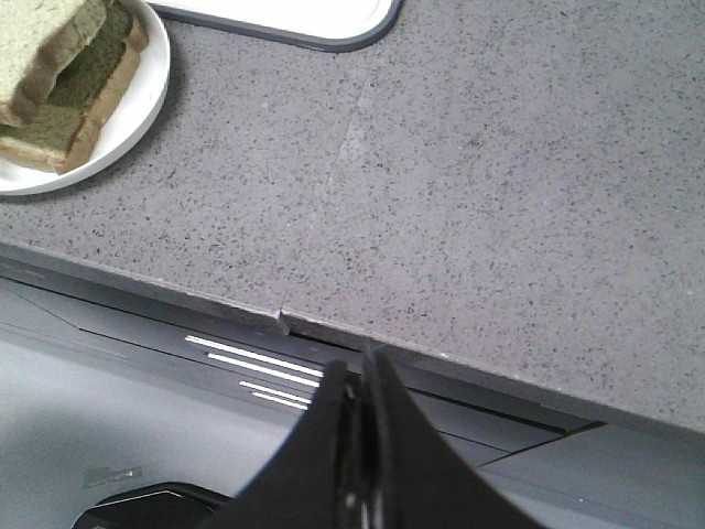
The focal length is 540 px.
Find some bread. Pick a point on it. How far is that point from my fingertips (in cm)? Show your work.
Where the fingertips would meet: pixel (362, 400), depth ≈ 11.7 cm
Bread: pixel (60, 138), depth ≈ 34.4 cm
Ahead = object depth - fingertip depth = 34.4 - 11.7 = 22.7 cm
Right of the fingertips ≈ -18.5 cm
Down from the fingertips ≈ -10.3 cm
Straight-line distance = √(ahead² + right² + down²) = √(22.7² + (-18.5)² + (-10.3)²) = 31.0 cm
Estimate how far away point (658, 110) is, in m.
0.359
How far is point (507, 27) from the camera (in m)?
0.396
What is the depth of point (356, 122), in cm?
36.7
